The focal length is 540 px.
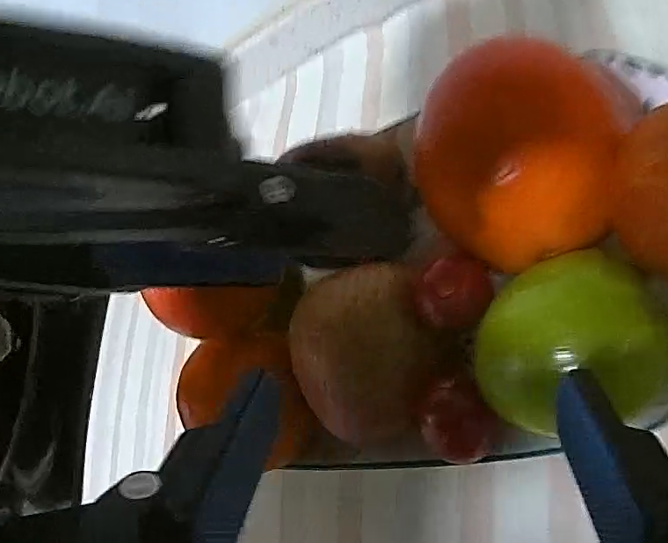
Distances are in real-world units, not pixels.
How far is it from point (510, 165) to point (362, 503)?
0.525ft

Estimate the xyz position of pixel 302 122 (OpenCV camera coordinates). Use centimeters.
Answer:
(-2.3, -10.0, 36.0)

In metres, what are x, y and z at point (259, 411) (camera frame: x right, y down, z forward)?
(-0.016, 0.030, 0.114)

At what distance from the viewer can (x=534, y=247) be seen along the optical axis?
153mm

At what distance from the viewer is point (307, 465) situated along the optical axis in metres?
0.219

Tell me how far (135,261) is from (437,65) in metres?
0.221

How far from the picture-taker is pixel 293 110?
0.374 metres

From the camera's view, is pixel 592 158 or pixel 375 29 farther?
pixel 375 29

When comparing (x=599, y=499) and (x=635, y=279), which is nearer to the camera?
(x=599, y=499)

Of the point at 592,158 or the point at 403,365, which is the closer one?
the point at 592,158

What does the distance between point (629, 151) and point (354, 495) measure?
183mm

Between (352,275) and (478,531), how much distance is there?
0.358 feet

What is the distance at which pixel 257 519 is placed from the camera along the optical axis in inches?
10.49

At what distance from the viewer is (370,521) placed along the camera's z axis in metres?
0.221

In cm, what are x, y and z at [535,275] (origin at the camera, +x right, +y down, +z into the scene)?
(5.6, 0.1, 14.6)

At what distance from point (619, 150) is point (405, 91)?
0.186 m

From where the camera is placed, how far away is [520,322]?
0.464ft

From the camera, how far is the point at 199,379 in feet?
0.700

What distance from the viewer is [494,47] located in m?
0.162

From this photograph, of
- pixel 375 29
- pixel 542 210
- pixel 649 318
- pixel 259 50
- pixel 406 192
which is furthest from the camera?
pixel 259 50

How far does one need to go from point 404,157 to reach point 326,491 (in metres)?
0.158

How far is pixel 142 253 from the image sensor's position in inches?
5.48

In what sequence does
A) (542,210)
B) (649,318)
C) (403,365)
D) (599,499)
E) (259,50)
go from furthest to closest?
1. (259,50)
2. (403,365)
3. (542,210)
4. (649,318)
5. (599,499)
